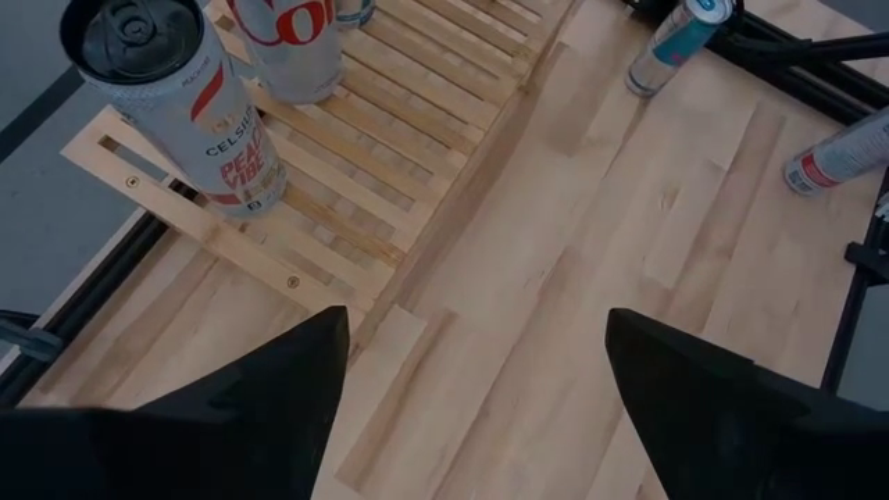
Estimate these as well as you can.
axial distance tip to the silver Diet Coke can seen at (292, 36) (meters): 0.212
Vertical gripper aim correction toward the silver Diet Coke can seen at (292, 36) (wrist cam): up
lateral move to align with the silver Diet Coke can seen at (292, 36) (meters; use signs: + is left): 0.108
